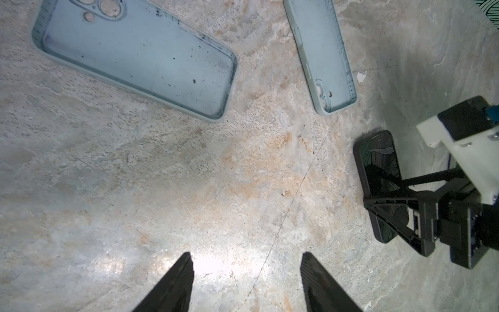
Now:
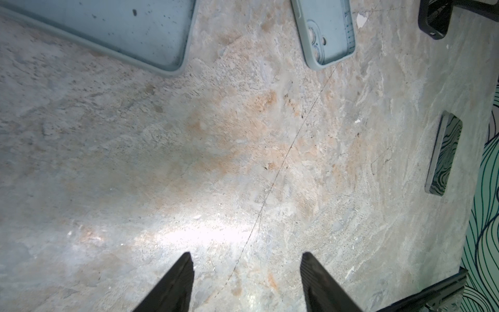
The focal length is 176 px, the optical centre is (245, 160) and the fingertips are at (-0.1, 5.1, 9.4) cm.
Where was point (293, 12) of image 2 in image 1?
[305, 75]
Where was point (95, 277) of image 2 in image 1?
[144, 276]
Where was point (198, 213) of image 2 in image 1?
[226, 230]
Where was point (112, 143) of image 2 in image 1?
[169, 169]
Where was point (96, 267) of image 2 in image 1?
[145, 267]
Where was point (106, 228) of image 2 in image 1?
[157, 236]
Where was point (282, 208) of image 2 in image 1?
[297, 232]
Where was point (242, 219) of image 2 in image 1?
[261, 238]
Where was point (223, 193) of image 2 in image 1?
[247, 214]
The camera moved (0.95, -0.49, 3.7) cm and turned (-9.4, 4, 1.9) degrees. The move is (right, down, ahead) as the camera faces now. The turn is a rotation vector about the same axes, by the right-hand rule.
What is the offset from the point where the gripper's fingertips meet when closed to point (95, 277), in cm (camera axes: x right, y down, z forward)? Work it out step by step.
In image 1: (144, 276)
Lens distortion: small
With the camera's turn undone = (144, 276) rotated by (9.4, -4, -1.9) degrees = (140, 245)
Parallax in x = 140 - 95 = 45 px
Pixels from centre = 140 - 245 = -105 px
Depth = (focal length × move right - pixels from centre × move ahead) / parallax = (176 × 0.95 - (-105) × 3.7) / 45 = (167.2 - (-388.5)) / 45 = 555.7 / 45 = 12.3 cm
Right of the camera ≈ -10.6 cm
Down from the camera ≈ 7.7 cm
From the fingertips = (right, down, depth) - fingertips = (-10.6, 7.7, 12.3) - (-0.1, 5.1, 9.4) = (-10.5, 2.6, 2.9) cm
Would closing now pinch that exact spot? no
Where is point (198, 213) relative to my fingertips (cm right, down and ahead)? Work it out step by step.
In image 1: (226, 230)
Lens distortion: small
With the camera's turn undone = (226, 230) rotated by (9.4, -4, -1.9) degrees = (216, 200)
Parallax in x = 216 - 198 = 18 px
Pixels from centre = 216 - 245 = -29 px
Depth = (focal length × move right - pixels from centre × move ahead) / parallax = (176 × 0.95 - (-29) × 3.7) / 18 = (167.2 - (-107.3)) / 18 = 274.5 / 18 = 15.2 cm
Right of the camera ≈ -4.1 cm
Down from the camera ≈ 4.3 cm
From the fingertips = (right, down, depth) - fingertips = (-4.1, 4.3, 15.2) - (-0.1, 5.1, 9.4) = (-4.0, -0.8, 5.8) cm
Would closing now pinch that exact spot? no
